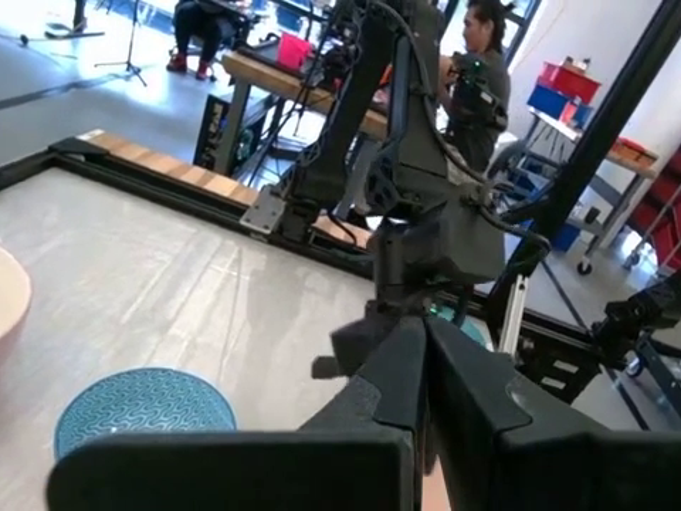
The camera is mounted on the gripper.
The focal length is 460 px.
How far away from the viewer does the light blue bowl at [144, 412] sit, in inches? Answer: Somewhere near 14.6 inches.
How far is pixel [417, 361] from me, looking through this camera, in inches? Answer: Around 3.1 inches.
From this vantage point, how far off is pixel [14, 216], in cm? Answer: 59.3 centimeters from the camera.
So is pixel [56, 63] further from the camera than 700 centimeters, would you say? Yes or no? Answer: no
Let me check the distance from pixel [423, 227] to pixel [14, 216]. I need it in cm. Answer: About 51.3 centimeters.
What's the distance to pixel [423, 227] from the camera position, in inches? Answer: Its depth is about 14.7 inches.
